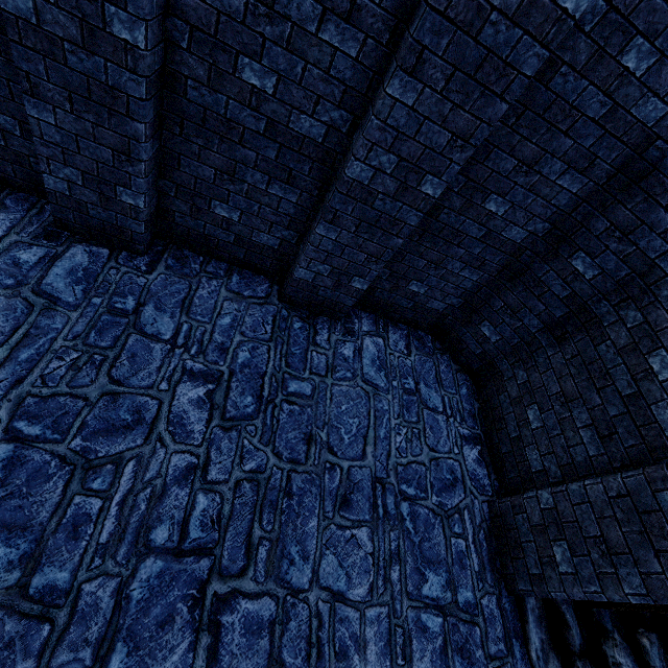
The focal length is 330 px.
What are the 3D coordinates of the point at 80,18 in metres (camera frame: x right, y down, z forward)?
(-1.83, -2.28, 2.41)

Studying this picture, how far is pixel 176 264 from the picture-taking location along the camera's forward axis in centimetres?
436

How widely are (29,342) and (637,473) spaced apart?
5.82 meters

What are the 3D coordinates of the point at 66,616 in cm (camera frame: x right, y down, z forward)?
(-189, 199, 236)

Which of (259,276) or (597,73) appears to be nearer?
(597,73)

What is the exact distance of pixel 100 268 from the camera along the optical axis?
388 cm

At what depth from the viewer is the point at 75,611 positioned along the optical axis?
7.85 feet

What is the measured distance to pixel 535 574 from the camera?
11.9 ft

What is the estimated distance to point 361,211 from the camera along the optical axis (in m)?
3.57

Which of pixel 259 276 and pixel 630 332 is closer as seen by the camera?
pixel 630 332

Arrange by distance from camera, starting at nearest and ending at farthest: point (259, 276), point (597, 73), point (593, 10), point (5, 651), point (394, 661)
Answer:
point (5, 651)
point (593, 10)
point (597, 73)
point (394, 661)
point (259, 276)

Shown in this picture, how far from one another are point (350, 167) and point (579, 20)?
2041 mm

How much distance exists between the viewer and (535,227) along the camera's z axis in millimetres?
4070

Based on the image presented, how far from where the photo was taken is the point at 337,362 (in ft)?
15.2

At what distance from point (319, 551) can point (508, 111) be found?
456 cm

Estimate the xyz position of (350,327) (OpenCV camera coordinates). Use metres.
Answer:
(0.25, -0.10, 5.11)

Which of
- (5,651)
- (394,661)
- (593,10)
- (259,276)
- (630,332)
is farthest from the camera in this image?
(259,276)

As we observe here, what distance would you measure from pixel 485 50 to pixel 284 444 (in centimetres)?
391

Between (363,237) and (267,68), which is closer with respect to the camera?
(267,68)

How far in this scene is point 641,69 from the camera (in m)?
2.82

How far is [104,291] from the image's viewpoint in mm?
3750

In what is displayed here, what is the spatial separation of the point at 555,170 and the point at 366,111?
6.90 feet

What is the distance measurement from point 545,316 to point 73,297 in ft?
18.8
